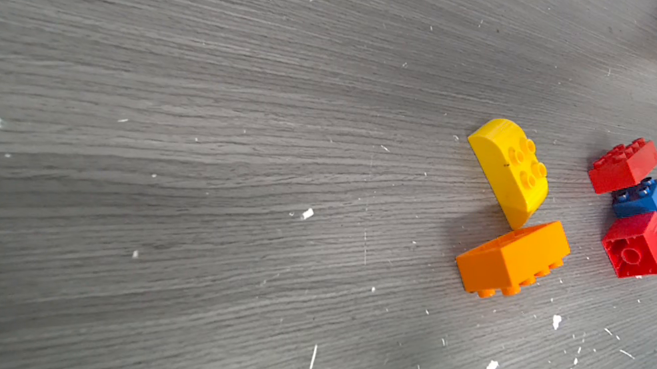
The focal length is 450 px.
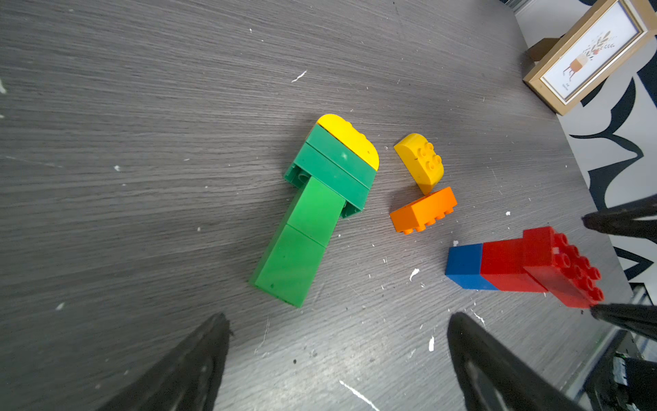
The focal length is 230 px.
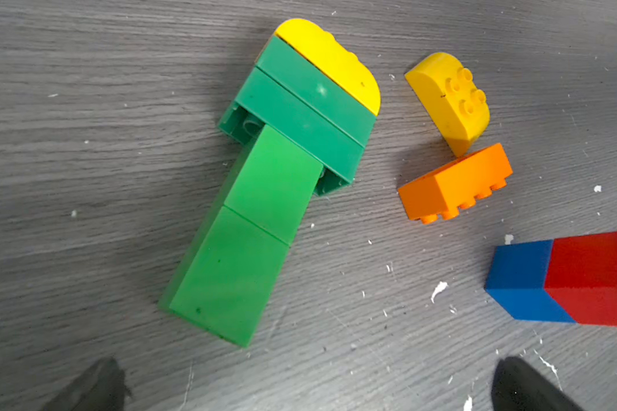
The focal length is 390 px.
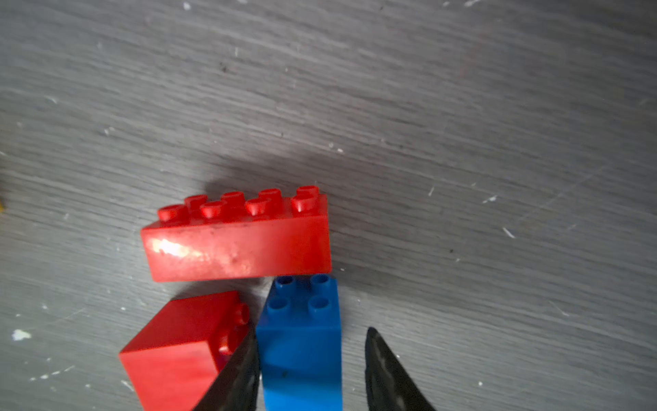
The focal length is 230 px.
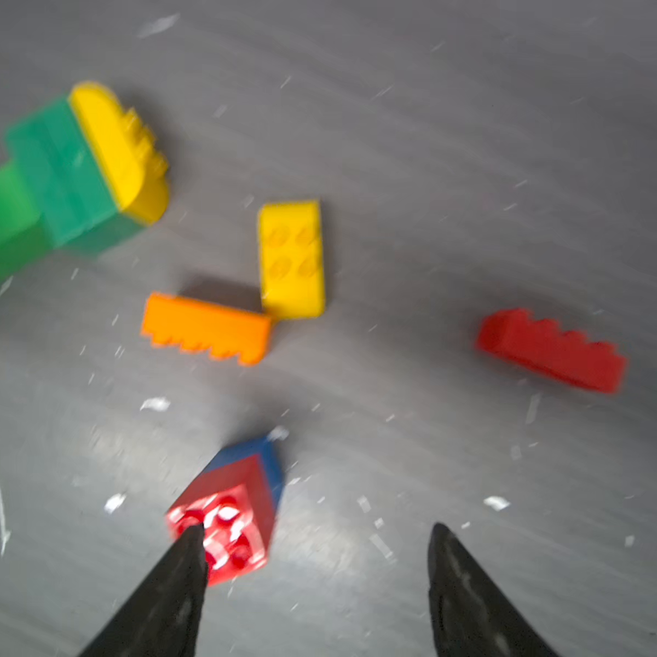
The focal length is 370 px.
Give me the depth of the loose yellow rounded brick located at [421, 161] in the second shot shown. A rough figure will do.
10 inches.
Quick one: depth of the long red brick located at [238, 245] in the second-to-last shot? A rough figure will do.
3 inches.
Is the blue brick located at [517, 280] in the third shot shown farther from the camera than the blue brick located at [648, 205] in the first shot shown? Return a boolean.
False
